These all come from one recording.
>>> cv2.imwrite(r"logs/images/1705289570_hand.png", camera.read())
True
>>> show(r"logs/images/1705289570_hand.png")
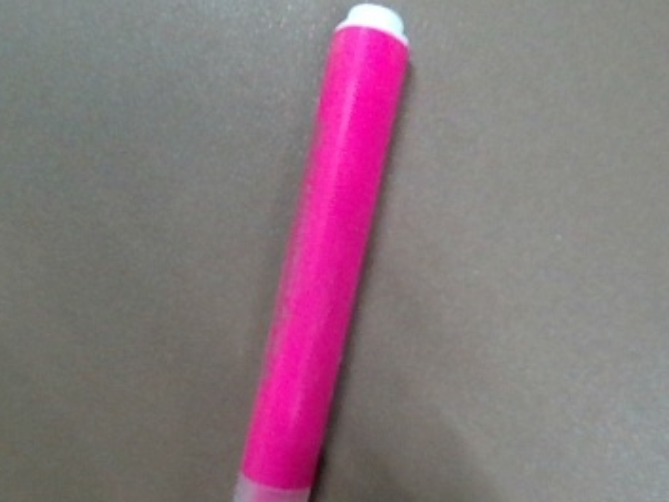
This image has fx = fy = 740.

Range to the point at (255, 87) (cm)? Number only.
15.9
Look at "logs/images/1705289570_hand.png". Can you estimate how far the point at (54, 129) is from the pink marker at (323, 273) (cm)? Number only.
7.1
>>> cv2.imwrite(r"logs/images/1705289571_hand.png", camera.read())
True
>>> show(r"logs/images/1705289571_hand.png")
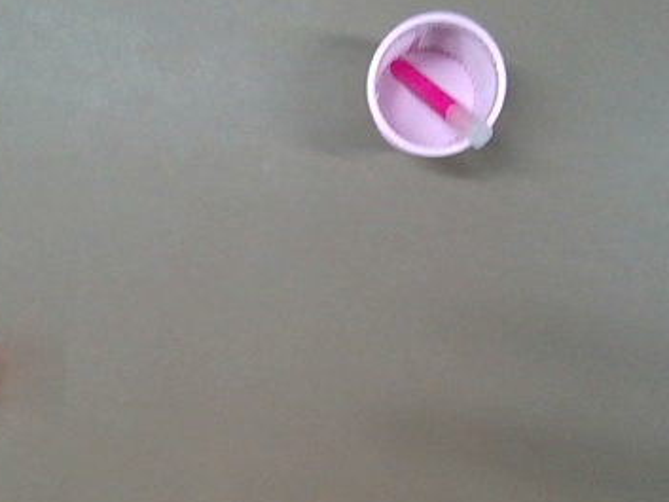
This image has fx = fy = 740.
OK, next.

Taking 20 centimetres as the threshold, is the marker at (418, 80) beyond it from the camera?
yep
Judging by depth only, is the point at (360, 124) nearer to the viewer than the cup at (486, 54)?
nope
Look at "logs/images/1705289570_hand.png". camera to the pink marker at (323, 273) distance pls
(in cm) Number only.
14.2
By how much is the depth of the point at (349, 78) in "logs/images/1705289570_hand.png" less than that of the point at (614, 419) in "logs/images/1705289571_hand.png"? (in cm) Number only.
46.2
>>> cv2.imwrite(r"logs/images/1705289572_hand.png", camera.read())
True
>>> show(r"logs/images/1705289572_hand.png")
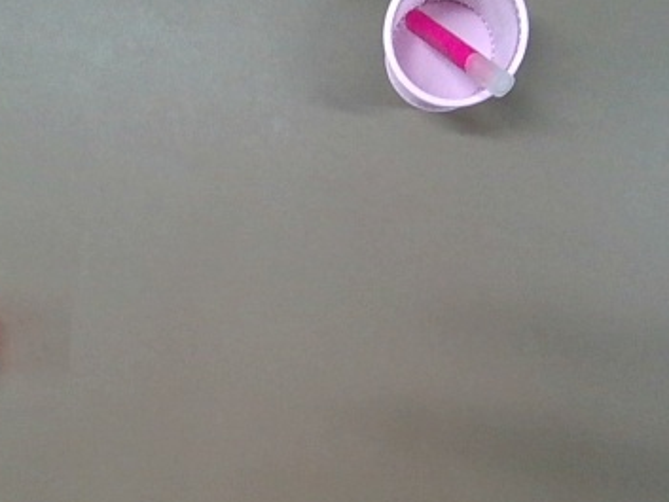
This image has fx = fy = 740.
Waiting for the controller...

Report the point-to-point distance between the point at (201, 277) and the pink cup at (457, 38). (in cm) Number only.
26.5
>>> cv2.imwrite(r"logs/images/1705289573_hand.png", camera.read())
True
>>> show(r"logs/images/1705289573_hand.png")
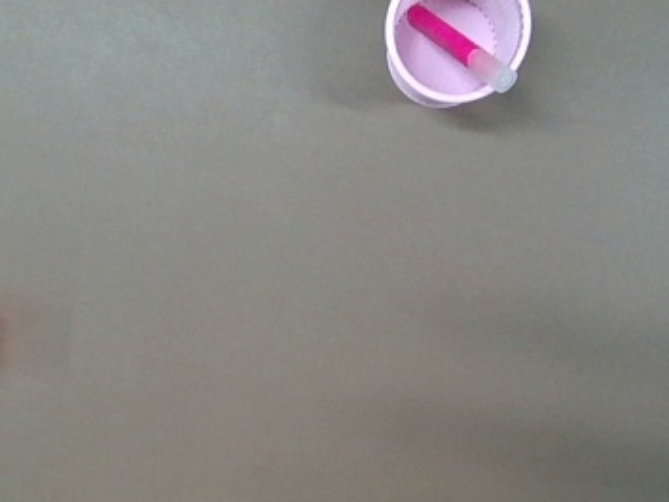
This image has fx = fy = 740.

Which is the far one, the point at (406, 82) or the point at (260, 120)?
point at (260, 120)
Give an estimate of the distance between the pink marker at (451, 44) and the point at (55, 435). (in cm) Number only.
44.9
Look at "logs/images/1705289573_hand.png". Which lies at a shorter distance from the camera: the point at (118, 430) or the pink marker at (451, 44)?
pink marker at (451, 44)
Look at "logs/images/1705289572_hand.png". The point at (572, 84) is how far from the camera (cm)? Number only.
57.1
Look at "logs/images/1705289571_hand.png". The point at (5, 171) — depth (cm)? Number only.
60.4
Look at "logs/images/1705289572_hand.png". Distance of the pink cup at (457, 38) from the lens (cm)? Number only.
51.3
